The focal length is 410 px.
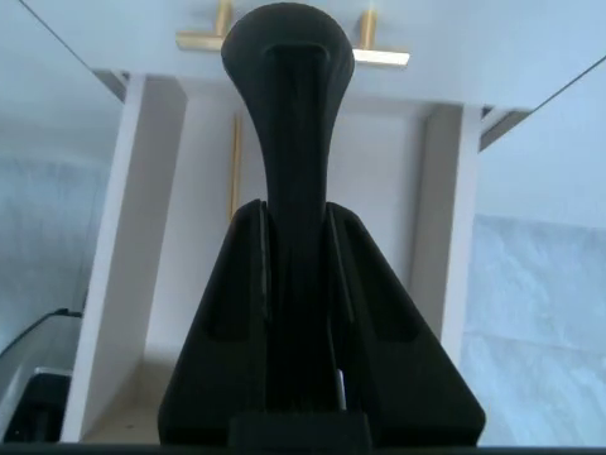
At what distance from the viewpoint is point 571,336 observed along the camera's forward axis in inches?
34.26

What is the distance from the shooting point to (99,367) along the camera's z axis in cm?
41.0

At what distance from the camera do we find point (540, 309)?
2.861 feet

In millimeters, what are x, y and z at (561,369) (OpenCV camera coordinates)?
(512, 284, 874)

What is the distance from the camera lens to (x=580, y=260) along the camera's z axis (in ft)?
2.87

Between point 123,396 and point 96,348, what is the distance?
0.11 meters

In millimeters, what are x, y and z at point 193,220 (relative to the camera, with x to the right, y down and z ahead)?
(-146, -9, 543)

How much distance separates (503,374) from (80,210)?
97.6 cm

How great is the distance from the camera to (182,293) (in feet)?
1.74

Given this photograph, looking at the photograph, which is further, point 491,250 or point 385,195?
point 491,250

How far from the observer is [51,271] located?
0.89m

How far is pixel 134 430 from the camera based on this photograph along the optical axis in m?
0.46

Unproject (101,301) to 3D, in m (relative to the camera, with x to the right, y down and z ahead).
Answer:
(-0.203, 0.074, 0.400)

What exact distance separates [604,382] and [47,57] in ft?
3.54

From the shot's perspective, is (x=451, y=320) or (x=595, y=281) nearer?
(x=451, y=320)

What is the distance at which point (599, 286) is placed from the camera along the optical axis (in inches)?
34.23

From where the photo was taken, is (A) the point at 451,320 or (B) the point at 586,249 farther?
(B) the point at 586,249

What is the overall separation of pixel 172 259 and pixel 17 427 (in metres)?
0.48

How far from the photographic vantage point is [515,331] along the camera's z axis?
87.4 centimetres

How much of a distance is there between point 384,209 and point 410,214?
34 millimetres

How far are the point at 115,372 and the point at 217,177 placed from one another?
26.9 centimetres
